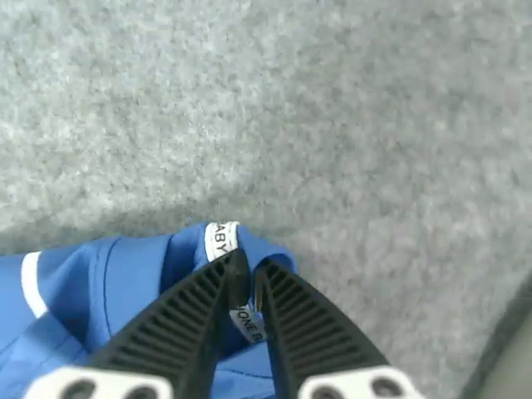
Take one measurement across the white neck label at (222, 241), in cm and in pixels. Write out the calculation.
Actual size ~ 1.2 cm
Endpoints: (204, 241), (237, 241)
Size in the image = 237 - 204 = 33 px
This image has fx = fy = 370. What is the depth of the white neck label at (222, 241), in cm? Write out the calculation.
Depth = focal length * actual size / size in the image = 370 * 1.2 / 33 = 13.5 cm
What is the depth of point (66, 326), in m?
0.125
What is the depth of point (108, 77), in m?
0.133
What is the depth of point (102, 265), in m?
0.124
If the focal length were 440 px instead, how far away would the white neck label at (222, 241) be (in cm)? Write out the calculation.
Depth = focal length * actual size / size in the image = 440 * 1.2 / 33 = 16.0 cm
